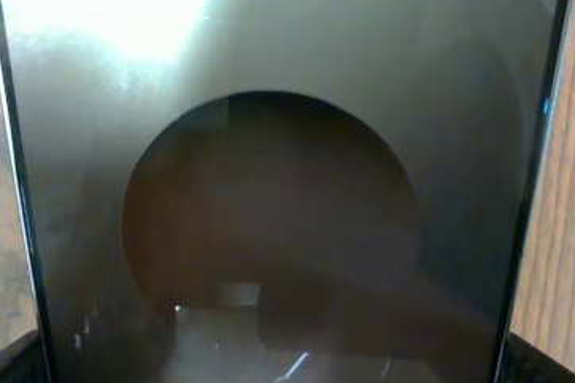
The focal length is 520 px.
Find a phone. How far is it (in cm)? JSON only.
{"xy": [277, 50], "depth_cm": 7.1}
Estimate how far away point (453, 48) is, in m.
0.072
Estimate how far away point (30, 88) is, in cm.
7.3
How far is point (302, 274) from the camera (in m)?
0.082
